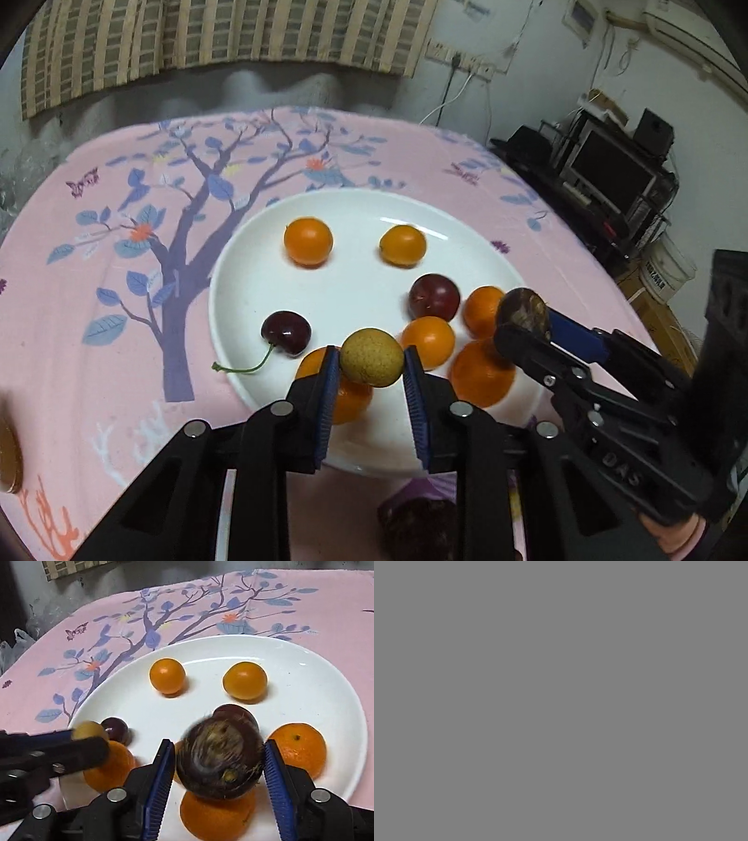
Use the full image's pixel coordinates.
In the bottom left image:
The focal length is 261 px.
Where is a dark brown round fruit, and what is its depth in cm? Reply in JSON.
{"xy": [220, 760], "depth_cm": 11.7}
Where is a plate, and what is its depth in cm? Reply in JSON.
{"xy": [324, 680], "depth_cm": 22.4}
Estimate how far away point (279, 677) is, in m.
0.258
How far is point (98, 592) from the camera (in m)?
1.133
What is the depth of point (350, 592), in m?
0.427
